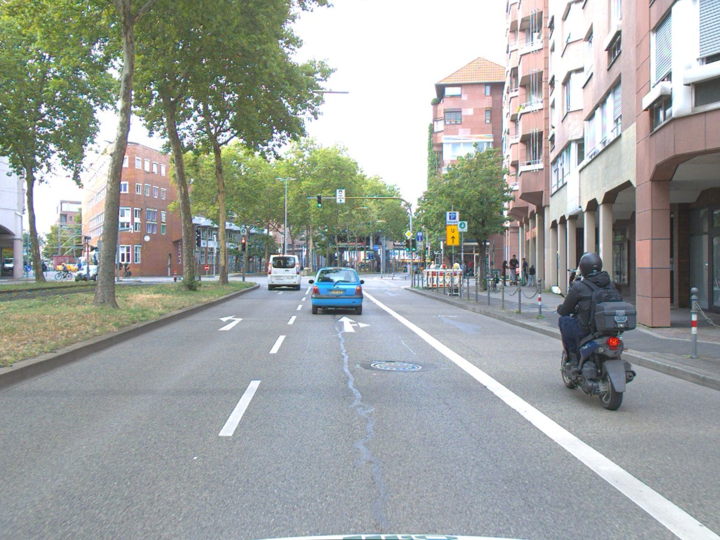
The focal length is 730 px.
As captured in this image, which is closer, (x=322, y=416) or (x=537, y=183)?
(x=322, y=416)

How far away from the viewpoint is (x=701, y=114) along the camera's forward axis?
1352 centimetres

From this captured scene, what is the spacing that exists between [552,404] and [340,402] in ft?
7.71

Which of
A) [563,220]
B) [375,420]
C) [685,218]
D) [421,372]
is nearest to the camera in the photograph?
[375,420]

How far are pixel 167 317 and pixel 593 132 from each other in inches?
618

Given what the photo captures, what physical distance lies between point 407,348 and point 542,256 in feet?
100

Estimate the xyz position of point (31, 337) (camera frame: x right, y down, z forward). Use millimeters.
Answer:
(-5537, 1087, 12276)

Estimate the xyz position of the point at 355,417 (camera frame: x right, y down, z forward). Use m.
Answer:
(-0.04, 1.40, 7.28)

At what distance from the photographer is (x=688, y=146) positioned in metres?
13.8

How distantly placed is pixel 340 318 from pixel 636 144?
8.65 meters

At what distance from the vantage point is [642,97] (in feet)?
57.8

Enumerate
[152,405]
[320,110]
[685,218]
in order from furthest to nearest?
[320,110], [685,218], [152,405]

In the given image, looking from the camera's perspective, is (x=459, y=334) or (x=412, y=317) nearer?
(x=459, y=334)

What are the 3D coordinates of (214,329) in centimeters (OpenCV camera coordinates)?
(-322, 125, 1609)

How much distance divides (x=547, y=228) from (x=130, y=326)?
26633 millimetres

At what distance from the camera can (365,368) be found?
1049 cm

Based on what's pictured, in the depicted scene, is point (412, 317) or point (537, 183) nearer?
point (412, 317)

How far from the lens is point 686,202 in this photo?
2259 cm

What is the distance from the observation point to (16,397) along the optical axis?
789 centimetres

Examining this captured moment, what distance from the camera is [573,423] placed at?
716cm

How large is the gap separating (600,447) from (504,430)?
2.95 ft

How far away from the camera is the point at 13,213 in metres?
71.1

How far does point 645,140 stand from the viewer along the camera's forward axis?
16.4 meters
